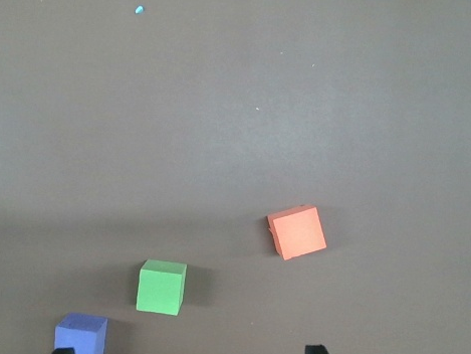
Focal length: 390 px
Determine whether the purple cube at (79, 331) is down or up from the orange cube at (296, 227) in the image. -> down
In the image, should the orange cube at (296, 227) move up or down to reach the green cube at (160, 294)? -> down
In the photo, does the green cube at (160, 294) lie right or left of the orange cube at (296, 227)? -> left
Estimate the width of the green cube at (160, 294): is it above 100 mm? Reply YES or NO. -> NO
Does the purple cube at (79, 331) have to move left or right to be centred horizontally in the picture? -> right
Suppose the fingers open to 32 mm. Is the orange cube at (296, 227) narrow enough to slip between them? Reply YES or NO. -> NO
